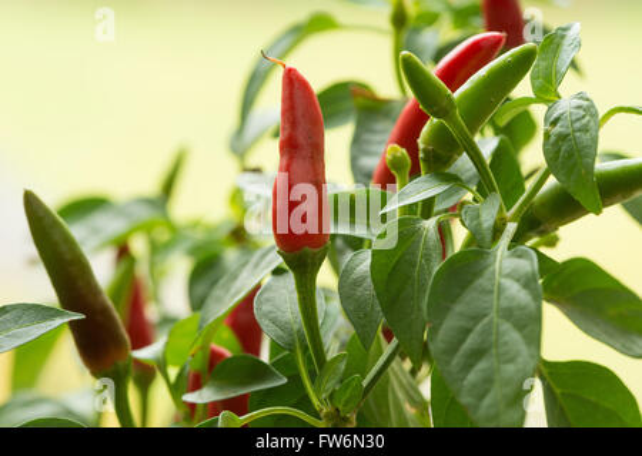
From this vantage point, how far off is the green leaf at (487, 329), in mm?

262 mm

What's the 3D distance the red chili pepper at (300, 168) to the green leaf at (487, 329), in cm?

6.9 cm

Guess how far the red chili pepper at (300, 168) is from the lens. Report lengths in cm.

30.3 cm

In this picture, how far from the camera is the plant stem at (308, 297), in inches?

12.4 in

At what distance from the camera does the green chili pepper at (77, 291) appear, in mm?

338 mm

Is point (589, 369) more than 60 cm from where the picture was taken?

No

